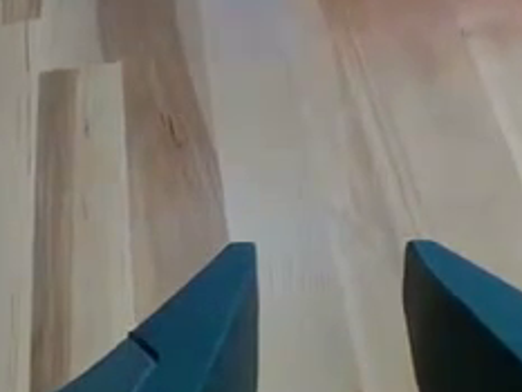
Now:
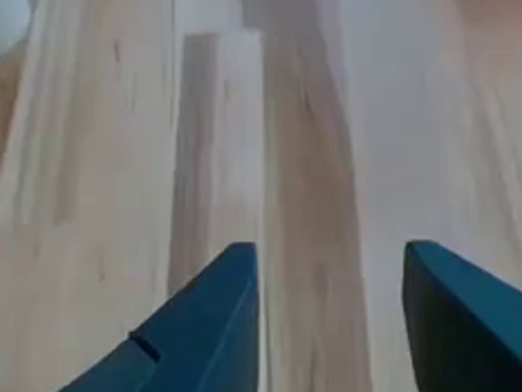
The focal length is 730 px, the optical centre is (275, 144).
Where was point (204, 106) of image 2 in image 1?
[64, 148]
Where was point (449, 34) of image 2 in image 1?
[317, 41]
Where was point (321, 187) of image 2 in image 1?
[191, 220]
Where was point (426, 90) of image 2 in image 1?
[296, 103]
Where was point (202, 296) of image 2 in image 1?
on the gripper
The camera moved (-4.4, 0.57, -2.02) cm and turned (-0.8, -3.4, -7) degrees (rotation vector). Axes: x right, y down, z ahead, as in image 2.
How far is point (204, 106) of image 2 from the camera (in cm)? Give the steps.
Same point in image 1: (64, 148)
Lens distortion: small
Without the rotation = (64, 148) rotated by (0.8, 3.4, 7) degrees = (112, 115)
Parallax in x = 112 - 204 = -92 px
Pixels from centre = 112 - 275 = -163 px
Depth = (focal length * move right - pixels from centre * move ahead) / parallax = (730 * (-4.4) - (-163) * (-2.02)) / (-92) = (-3212 - 329.26) / (-92) = -3541.26 / (-92) = 38.5 cm
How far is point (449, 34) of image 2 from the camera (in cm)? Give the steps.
Same point in image 1: (317, 41)
Lens distortion: small
Without the rotation = (317, 41) rotated by (0.8, 3.4, 7) degrees = (374, 39)
Parallax in x = 374 - 449 = -75 px
Pixels from centre = 374 - 275 = 99 px
Depth = (focal length * move right - pixels from centre * move ahead) / parallax = (730 * (-4.4) - 99 * (-2.02)) / (-75) = (-3212 - (-199.98)) / (-75) = -3012.02 / (-75) = 40.2 cm
